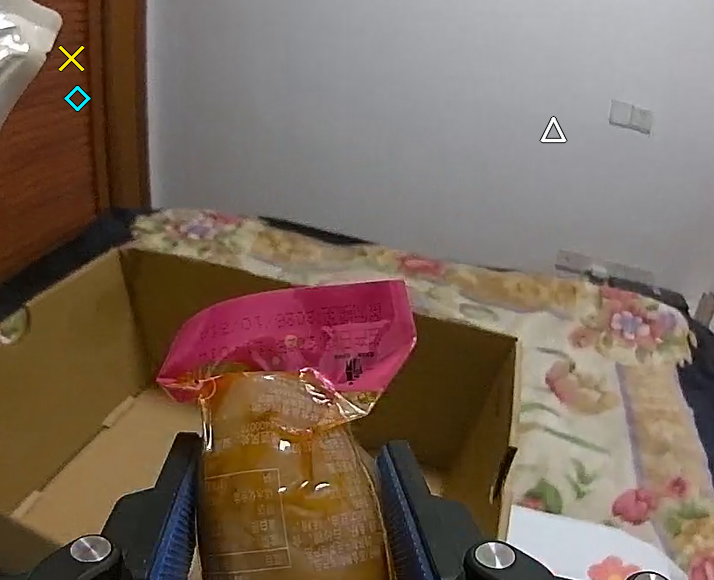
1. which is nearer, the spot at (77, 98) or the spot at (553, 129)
From the camera's viewpoint, the closer of the spot at (77, 98) and the spot at (553, 129) is the spot at (77, 98).
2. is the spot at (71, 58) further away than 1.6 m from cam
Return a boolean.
false
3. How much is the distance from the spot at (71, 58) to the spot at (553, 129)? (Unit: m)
The 3D distance between the spot at (71, 58) and the spot at (553, 129) comes to 1.58 m.
